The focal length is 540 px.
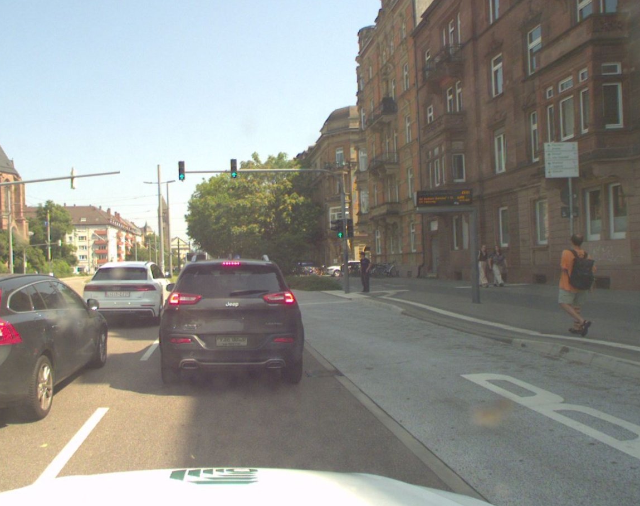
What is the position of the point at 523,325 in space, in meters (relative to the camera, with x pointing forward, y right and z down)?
(11.75, 3.82, 1.42)

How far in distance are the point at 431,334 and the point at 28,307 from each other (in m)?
8.04

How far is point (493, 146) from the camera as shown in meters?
28.4

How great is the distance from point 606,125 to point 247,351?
16.7 meters

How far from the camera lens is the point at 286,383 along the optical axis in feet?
21.4

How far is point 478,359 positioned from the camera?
27.3ft

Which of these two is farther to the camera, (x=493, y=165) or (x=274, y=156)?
(x=274, y=156)

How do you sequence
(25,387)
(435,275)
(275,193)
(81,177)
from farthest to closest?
(275,193) → (435,275) → (81,177) → (25,387)

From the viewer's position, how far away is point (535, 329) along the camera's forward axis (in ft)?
36.4

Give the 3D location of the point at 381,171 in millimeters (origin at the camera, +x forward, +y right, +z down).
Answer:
(42547, 4101, -6036)

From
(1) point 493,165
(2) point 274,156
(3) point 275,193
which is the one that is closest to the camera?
(1) point 493,165

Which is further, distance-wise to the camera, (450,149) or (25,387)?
(450,149)

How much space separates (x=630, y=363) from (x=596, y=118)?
551 inches

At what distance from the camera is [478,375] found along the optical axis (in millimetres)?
7323

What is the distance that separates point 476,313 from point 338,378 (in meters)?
7.49

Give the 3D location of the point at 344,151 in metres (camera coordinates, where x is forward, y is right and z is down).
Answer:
(63.18, 2.05, -11.21)

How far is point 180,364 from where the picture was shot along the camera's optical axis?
6226 millimetres

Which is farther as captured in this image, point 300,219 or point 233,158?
point 300,219

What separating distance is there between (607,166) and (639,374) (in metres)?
13.8

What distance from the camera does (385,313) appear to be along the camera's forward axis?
1508 centimetres

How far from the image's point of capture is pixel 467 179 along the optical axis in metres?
30.3

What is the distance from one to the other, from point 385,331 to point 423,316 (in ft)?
7.31

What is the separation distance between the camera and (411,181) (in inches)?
1556
